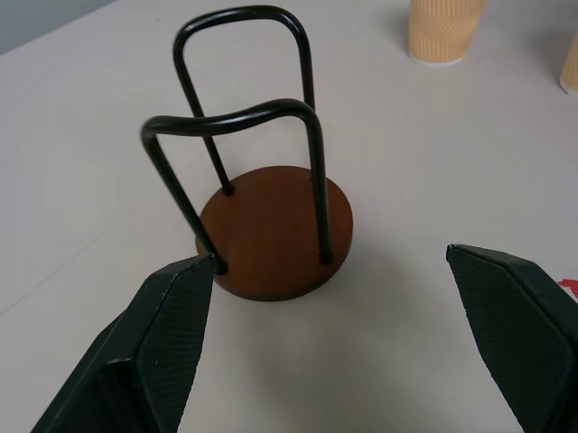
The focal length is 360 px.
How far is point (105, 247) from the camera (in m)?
0.252
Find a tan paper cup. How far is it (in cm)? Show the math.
Location: (442, 24)
Endpoints: (409, 33), (474, 33)
Apparent size = 474 - 409 = 65 px
Actual size ≈ 5.5 cm
Depth = focal length · actual size / apparent size = 360 · 5.5 / 65 = 30.5 cm
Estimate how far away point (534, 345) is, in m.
0.066
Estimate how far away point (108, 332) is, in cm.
6.5
